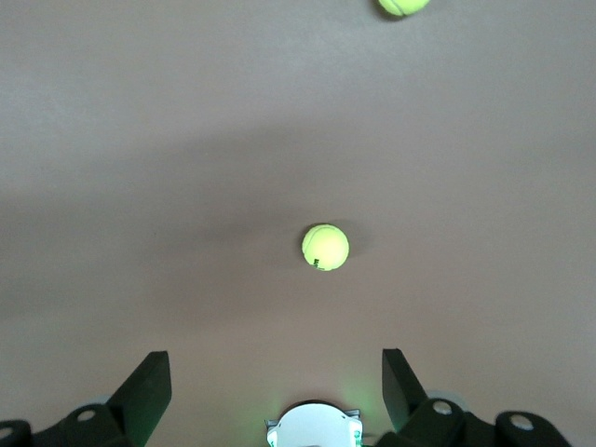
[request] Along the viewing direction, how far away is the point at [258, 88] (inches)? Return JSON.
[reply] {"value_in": 18.8}
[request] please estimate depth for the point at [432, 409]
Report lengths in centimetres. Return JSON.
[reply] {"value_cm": 10.4}
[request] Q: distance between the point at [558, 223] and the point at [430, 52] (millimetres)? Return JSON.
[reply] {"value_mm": 333}
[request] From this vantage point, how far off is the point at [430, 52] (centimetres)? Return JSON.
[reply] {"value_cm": 46.4}
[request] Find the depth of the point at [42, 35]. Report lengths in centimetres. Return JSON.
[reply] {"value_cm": 45.5}
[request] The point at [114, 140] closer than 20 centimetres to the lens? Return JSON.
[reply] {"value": false}
